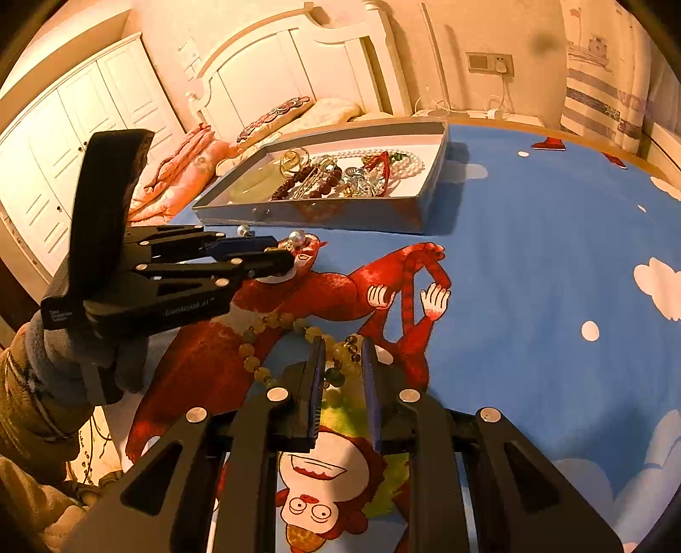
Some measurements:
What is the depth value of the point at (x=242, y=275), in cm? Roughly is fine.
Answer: The camera is 16 cm from the point at (x=242, y=275).
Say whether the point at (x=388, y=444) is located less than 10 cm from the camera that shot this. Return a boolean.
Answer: true
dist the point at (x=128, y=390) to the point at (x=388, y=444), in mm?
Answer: Straight line: 224 mm.
